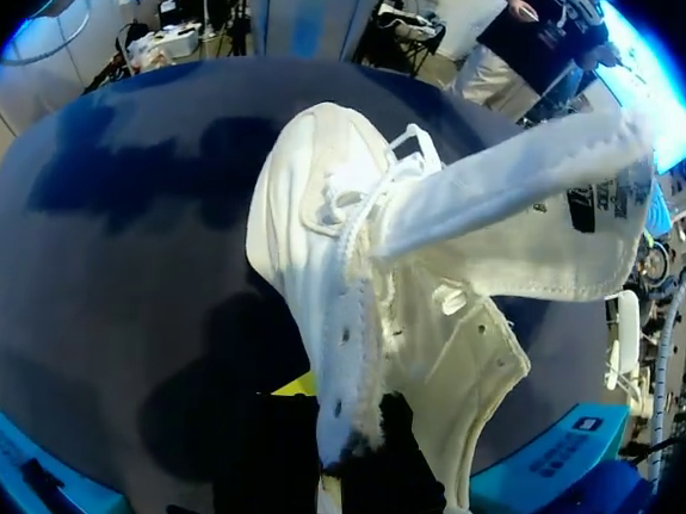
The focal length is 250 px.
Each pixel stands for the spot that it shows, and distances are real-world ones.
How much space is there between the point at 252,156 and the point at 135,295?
0.188 m

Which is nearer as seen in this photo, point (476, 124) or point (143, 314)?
point (143, 314)

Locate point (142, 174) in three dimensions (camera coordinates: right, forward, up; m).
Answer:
(-0.227, 0.211, 0.100)

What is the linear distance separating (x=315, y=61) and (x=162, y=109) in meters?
0.255

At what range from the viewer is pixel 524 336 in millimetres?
271

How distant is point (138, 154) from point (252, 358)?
278 mm

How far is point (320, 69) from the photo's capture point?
324mm

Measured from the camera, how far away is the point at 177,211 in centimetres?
21.1

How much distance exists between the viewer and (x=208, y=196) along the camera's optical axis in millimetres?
223

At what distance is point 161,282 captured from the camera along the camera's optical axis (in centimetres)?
18.9

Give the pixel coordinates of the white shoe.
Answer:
(403, 277)

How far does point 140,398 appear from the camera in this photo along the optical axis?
0.149 m

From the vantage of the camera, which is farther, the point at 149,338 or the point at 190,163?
the point at 190,163

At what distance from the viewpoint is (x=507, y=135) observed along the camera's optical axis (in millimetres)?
415

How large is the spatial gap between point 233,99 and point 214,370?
0.325m

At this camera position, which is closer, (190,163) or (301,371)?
(301,371)

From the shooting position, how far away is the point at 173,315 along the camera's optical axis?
184 mm

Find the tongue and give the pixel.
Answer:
(511, 183)

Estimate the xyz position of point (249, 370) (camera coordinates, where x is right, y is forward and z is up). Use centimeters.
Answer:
(-7.9, 18.8, -9.6)
